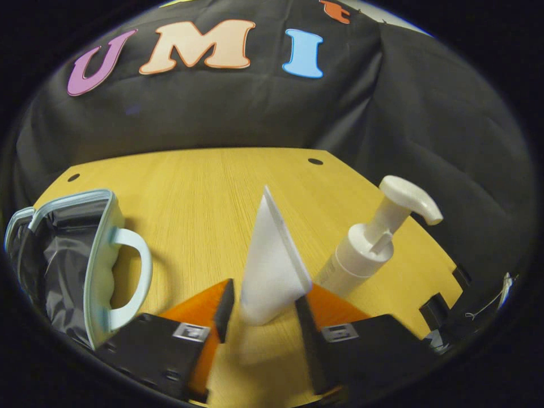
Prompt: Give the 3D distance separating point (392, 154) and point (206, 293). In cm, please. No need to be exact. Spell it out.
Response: Ninety-one centimetres

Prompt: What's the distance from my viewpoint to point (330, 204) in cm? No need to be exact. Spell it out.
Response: Thirty-seven centimetres

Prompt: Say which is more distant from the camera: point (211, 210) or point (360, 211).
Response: Point (360, 211)

